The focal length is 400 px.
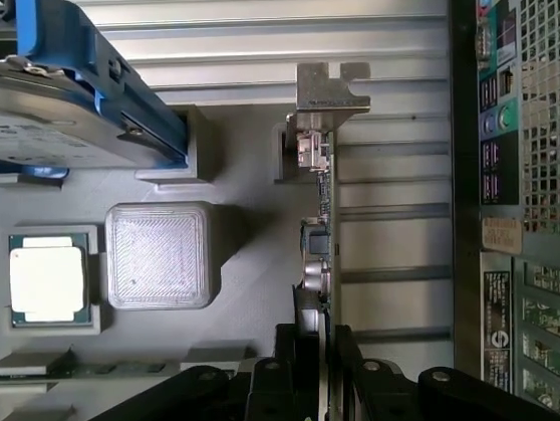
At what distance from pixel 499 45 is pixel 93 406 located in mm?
314

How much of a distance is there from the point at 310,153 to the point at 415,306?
13.8cm

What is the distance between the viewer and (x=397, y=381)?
0.11 m

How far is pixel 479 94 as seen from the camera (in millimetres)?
227

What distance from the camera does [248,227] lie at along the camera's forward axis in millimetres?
244

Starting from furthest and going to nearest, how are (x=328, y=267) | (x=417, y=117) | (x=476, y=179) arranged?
(x=417, y=117), (x=476, y=179), (x=328, y=267)

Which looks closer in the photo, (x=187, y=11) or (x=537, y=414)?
(x=537, y=414)

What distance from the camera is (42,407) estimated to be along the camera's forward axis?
24.4 cm

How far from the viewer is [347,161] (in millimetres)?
250

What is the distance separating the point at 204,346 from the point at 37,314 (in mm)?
98

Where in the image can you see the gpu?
(324, 206)

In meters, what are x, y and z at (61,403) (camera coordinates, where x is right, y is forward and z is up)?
(-0.136, 0.245, -0.120)

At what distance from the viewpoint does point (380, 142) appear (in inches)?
9.85

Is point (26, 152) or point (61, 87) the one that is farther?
point (26, 152)

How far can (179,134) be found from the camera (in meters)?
0.20

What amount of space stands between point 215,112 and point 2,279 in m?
0.17

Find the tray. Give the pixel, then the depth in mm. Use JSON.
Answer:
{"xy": [250, 302], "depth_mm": 245}

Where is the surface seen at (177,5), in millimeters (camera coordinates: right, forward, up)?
(-65, 251, 129)

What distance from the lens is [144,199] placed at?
0.799 feet
